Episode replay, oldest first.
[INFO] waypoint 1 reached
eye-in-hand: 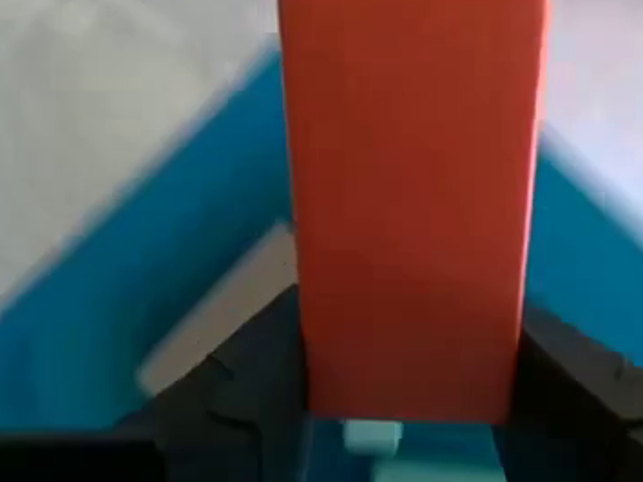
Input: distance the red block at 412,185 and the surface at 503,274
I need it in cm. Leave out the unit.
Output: 1.7
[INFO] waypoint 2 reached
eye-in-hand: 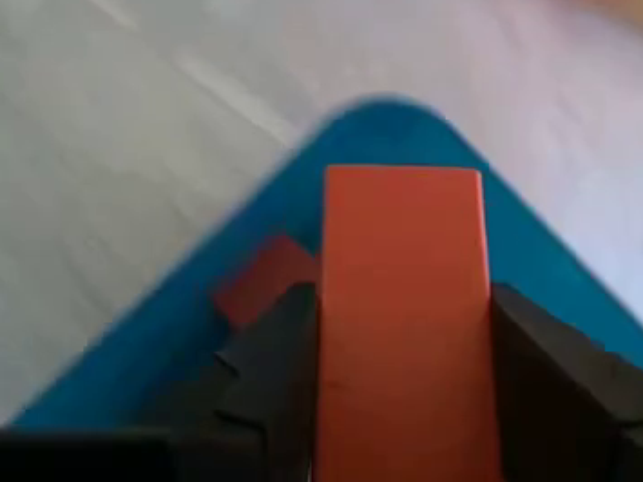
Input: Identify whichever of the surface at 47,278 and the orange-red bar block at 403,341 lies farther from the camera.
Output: surface at 47,278
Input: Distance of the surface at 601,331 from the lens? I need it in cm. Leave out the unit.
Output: 13.3
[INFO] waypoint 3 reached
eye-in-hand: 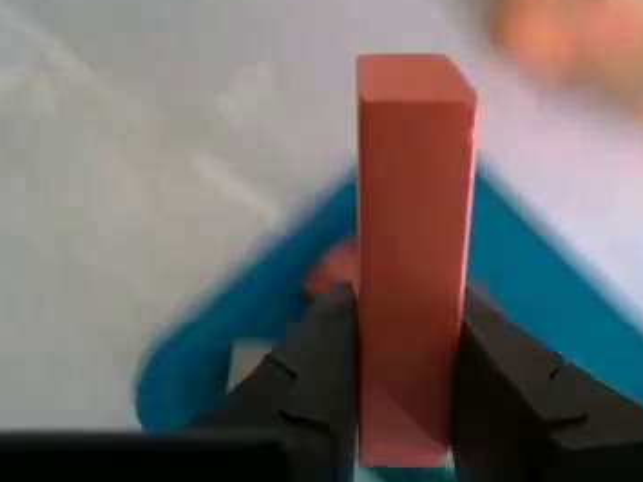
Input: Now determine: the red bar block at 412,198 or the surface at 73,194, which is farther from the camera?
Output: surface at 73,194
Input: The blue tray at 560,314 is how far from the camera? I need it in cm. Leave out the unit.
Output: 20.2
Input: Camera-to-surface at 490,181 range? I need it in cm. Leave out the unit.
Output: 19.2
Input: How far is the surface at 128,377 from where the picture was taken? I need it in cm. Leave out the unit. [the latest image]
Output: 22.6
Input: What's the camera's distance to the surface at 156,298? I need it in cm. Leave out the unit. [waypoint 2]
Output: 12.4
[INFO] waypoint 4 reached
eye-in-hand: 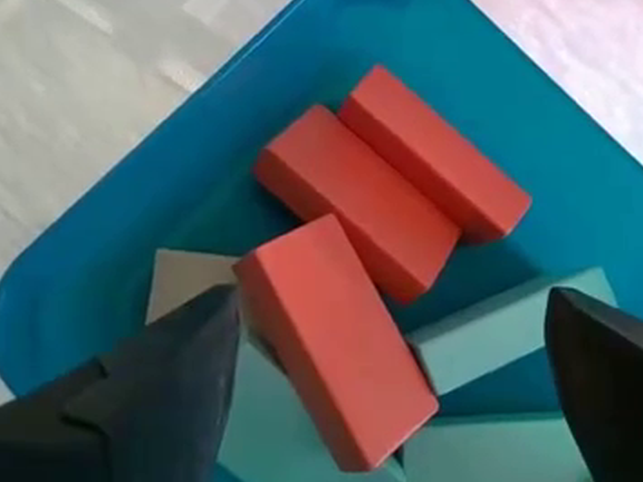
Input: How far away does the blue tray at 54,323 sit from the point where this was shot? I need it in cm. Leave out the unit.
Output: 14.1
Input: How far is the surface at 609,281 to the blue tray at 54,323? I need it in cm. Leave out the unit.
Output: 14.9
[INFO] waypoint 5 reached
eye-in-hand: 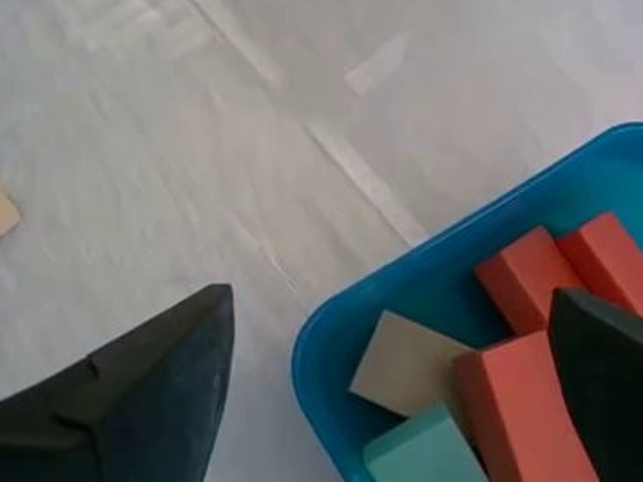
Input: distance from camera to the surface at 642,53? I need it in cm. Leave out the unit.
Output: 23.7
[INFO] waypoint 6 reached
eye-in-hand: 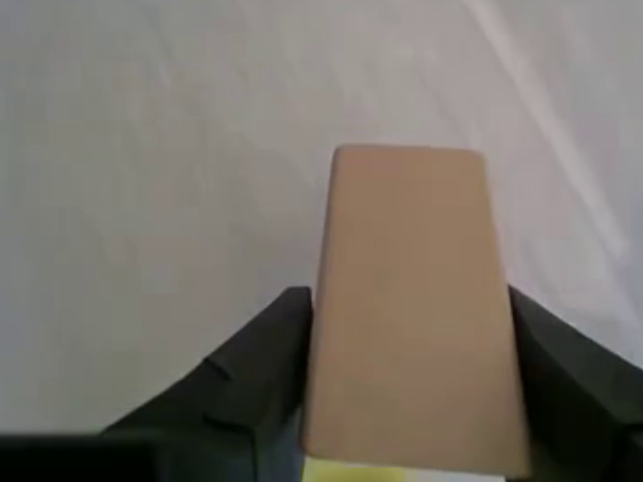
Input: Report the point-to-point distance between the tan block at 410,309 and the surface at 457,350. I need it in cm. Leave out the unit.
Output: 0.9
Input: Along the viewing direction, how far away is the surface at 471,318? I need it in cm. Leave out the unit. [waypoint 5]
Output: 21.1
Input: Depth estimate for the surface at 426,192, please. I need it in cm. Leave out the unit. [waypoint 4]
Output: 16.6
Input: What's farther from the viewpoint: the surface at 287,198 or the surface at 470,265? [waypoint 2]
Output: surface at 287,198
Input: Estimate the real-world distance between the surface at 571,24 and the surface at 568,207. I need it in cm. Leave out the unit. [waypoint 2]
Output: 6.9
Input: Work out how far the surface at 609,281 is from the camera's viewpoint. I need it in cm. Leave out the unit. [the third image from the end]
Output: 16.9
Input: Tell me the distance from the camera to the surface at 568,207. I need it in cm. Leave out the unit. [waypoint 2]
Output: 20.5
